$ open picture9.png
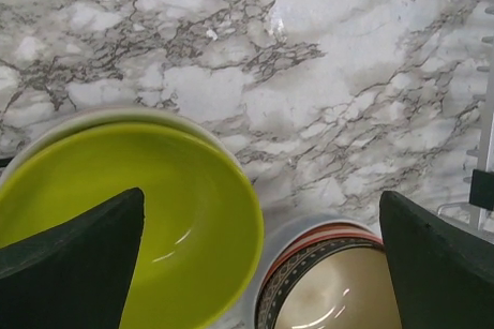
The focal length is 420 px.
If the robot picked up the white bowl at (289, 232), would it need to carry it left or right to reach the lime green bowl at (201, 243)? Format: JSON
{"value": "left"}

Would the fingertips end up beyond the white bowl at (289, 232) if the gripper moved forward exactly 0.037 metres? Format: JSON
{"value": false}

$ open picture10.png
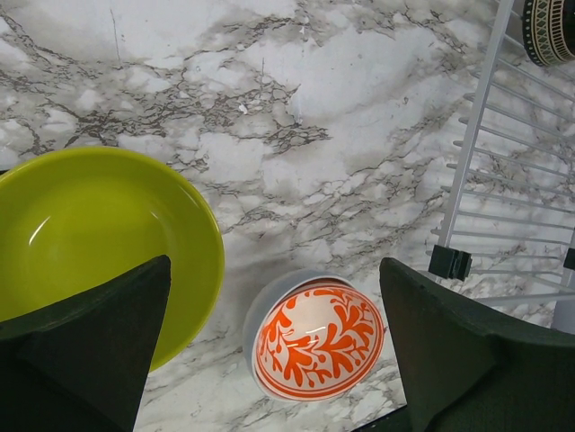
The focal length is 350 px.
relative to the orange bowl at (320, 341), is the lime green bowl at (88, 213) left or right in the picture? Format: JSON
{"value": "left"}

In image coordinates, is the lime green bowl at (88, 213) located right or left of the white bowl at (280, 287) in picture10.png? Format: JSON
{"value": "left"}

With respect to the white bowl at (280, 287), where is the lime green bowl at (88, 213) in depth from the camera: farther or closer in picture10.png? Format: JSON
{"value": "closer"}

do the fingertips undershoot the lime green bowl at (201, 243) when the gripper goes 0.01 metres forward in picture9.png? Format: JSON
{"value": true}

